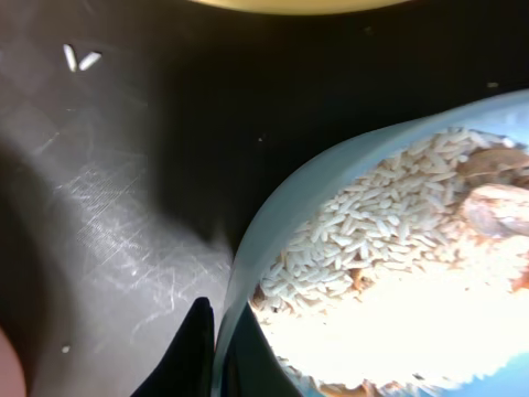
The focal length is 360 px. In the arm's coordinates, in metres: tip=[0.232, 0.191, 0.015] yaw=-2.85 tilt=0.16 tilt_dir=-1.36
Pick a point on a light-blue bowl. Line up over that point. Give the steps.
Light-blue bowl: at (525, 115)
Spot straight below the gripper: (213, 283)
Error right in the image ≈ 0.084 m
Error up in the image ≈ 0.055 m
Image right, in the arm's axes = (cos(yaw), sin(yaw)) = (cos(-2.85), sin(-2.85)) = (-0.958, -0.287)
Image up, in the arm's axes = (-sin(yaw), cos(yaw)) = (0.287, -0.958)
Move = error right * image right + error up * image up = 0.084 * (-0.958, -0.287) + 0.055 * (0.287, -0.958) = (-0.065, -0.077) m
New position = tip + move = (0.232, 0.191) + (-0.065, -0.077) = (0.167, 0.114) m
Length of the move = sqrt((-0.065)^2 + (-0.077)^2) = 0.101 m
Already lined up (within 0.02 m)? 0.101 >= 0.02, so no
